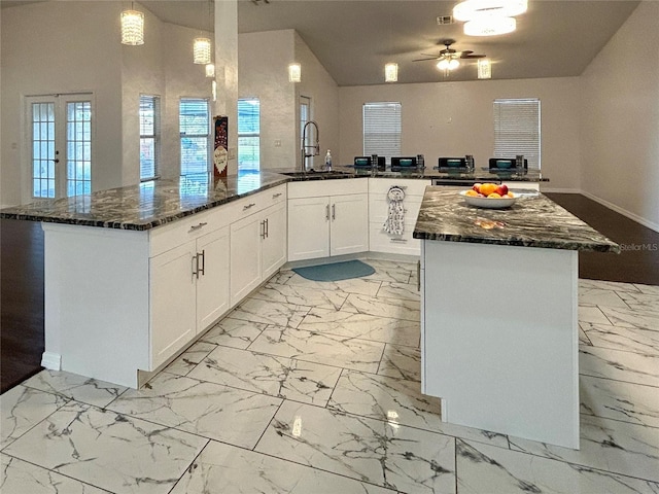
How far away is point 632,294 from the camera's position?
355 cm

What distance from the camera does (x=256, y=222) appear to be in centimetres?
337

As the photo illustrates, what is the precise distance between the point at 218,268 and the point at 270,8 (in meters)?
5.31

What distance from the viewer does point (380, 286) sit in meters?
3.77

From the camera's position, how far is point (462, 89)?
10203 mm

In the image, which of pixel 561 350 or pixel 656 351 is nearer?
pixel 561 350

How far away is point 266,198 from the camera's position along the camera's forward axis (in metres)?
3.55

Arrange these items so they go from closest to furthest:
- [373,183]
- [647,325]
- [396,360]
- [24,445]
[24,445] → [396,360] → [647,325] → [373,183]

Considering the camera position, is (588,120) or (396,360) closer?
(396,360)

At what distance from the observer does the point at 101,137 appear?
695cm

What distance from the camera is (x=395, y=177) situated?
14.2 feet

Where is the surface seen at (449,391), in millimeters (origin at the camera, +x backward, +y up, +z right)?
(-1893, -600, 497)

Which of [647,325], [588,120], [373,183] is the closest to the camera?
[647,325]

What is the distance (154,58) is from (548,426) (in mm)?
7563

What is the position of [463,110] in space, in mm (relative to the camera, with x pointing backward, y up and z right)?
(-10273, 3071, 3025)

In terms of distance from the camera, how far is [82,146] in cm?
729

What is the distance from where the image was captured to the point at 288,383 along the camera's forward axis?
2217 mm

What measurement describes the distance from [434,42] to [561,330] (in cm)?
723

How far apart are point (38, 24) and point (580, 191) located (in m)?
10.6

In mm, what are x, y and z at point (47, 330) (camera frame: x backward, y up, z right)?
(-2316, -426, -1429)

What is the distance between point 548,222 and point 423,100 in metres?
9.15

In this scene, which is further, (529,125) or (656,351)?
(529,125)

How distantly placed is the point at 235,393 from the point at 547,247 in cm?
147
